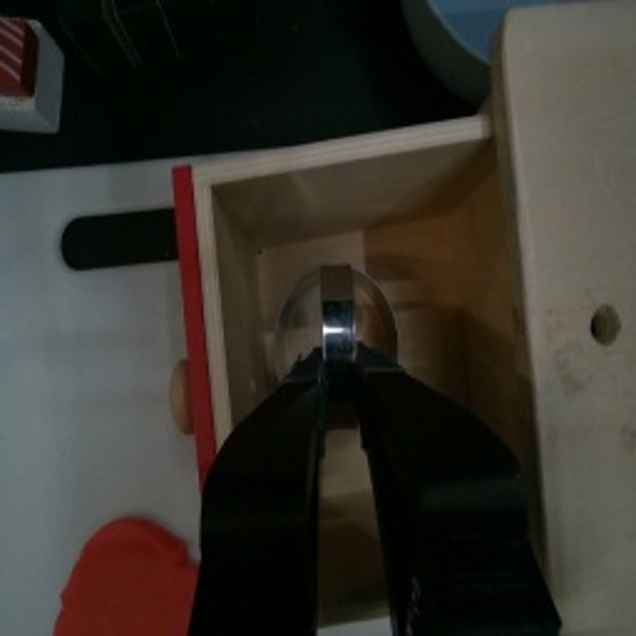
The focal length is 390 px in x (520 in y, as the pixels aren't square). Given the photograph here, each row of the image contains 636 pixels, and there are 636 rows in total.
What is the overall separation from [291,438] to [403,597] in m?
0.044

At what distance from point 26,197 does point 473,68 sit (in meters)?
0.230

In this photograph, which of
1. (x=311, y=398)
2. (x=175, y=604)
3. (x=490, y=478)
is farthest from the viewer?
(x=175, y=604)

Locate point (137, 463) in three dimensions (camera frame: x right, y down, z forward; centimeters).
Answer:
(-9.1, 5.6, 19.8)

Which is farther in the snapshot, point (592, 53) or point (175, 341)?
point (175, 341)

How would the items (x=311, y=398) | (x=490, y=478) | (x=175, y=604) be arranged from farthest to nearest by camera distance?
(x=175, y=604)
(x=311, y=398)
(x=490, y=478)

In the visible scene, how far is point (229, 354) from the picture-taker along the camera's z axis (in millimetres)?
124

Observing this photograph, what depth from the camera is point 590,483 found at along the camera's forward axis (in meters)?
0.106

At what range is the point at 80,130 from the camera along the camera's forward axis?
0.210 meters

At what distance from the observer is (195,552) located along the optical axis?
0.196m

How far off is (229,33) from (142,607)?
0.752 ft

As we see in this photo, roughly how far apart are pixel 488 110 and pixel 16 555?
0.255 meters

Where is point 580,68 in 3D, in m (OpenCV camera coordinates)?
(0.077, -0.055, 0.112)

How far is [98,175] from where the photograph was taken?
8.18 inches

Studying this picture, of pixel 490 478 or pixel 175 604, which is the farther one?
pixel 175 604

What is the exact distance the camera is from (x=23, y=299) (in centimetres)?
20.0

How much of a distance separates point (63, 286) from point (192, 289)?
12.6cm

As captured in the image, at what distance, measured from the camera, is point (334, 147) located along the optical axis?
0.121 metres

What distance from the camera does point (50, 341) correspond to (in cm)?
20.0

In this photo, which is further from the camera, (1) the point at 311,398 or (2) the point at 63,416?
(2) the point at 63,416

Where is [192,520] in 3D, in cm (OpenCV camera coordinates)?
(-6.3, 7.7, 19.7)

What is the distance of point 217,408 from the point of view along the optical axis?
0.389ft

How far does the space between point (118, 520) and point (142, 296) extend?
8.6 centimetres
